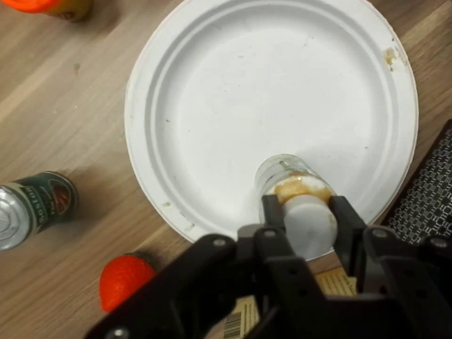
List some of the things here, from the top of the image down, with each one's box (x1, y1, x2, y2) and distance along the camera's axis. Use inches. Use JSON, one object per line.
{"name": "white paper plate", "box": [125, 0, 418, 241], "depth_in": 10.7}
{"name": "red strawberry", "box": [99, 254, 155, 312], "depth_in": 10.2}

